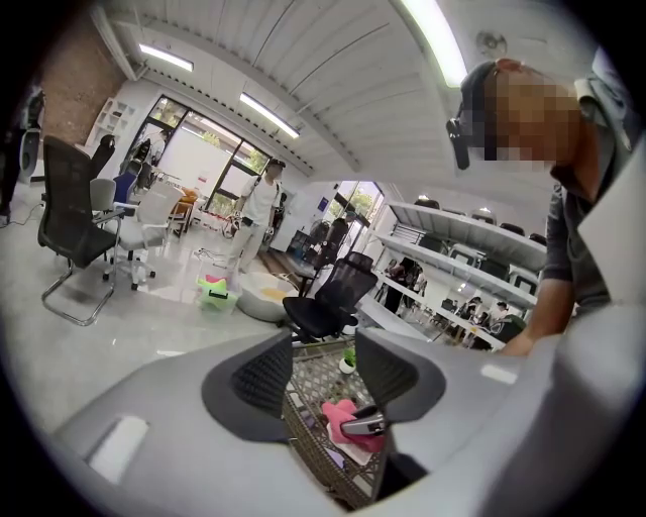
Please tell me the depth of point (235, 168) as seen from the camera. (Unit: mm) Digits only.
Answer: 3240
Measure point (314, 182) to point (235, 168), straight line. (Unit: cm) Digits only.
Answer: 226.0
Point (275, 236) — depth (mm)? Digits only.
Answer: 3906
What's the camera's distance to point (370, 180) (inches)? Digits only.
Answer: 107.7
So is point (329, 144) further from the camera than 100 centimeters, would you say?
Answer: yes
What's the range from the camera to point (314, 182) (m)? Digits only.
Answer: 4.373
